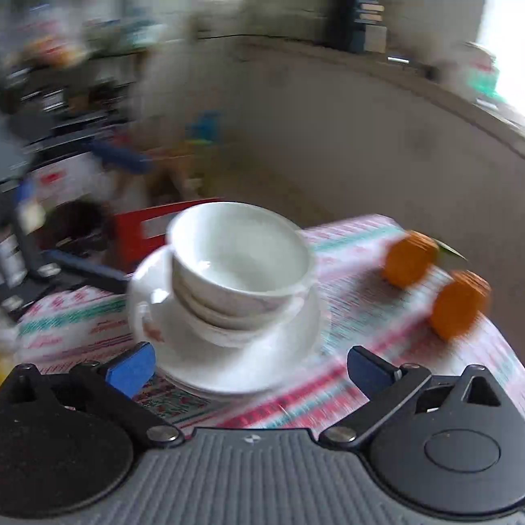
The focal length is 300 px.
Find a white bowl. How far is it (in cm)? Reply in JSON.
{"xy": [241, 259], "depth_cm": 25.3}
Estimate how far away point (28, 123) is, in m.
0.145
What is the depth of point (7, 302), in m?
0.099
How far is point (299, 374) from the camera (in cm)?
27.6
